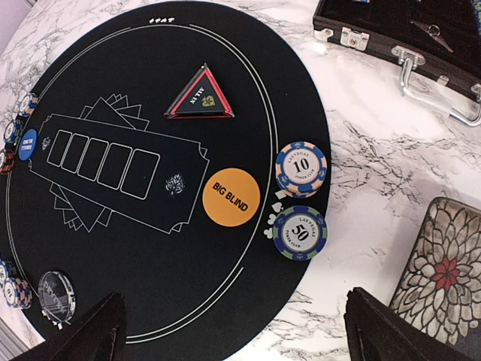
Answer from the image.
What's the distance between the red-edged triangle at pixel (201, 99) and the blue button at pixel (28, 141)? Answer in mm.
278 mm
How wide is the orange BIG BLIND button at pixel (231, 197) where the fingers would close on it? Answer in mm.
48 mm
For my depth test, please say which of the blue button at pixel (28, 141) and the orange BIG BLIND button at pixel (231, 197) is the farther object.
The blue button
